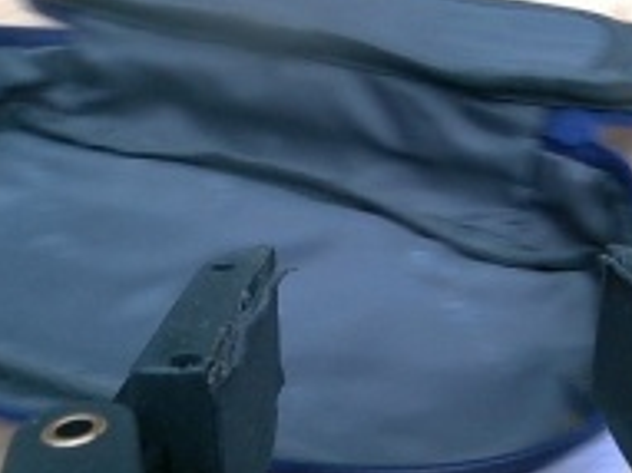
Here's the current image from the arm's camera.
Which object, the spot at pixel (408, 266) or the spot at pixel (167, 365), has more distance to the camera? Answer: spot at pixel (408, 266)
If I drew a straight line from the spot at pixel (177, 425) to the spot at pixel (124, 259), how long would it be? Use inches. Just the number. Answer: 5
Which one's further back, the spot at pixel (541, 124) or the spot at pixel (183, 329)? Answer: spot at pixel (541, 124)
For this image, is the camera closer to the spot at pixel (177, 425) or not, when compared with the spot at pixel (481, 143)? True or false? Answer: true
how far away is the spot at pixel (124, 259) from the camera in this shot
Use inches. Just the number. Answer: 8
